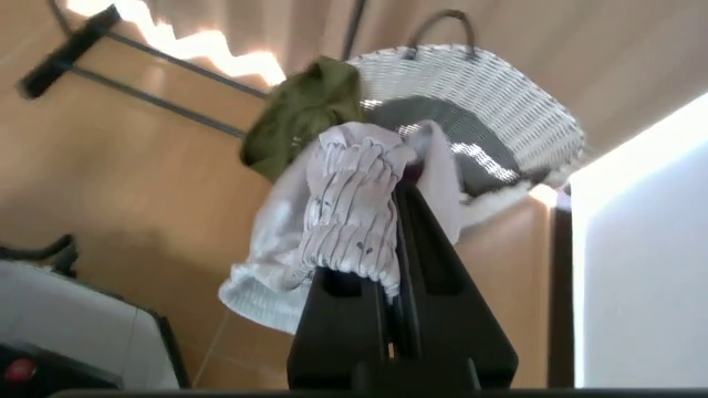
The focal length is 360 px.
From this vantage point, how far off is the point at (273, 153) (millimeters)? It's 568 millimeters away.
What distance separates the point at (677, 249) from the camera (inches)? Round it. Estimated at 31 inches.
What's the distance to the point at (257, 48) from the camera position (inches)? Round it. Roughly 42 inches.
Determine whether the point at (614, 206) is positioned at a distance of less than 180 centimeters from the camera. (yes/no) yes
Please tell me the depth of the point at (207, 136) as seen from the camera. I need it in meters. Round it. Estimated at 0.99 meters.
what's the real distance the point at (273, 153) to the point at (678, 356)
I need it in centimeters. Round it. Roughly 89 centimeters.
